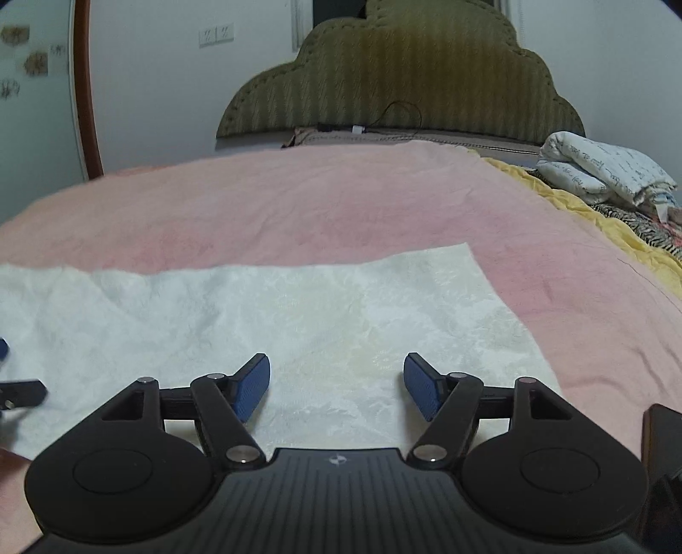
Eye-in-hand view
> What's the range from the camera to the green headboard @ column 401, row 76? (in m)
1.277 m.
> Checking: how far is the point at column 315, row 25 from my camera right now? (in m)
1.089 m.
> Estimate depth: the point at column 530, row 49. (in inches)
49.1 in.
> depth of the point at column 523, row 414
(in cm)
6.9 cm.
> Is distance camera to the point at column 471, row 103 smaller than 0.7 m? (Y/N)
N.
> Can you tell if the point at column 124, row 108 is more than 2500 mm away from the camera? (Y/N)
N.
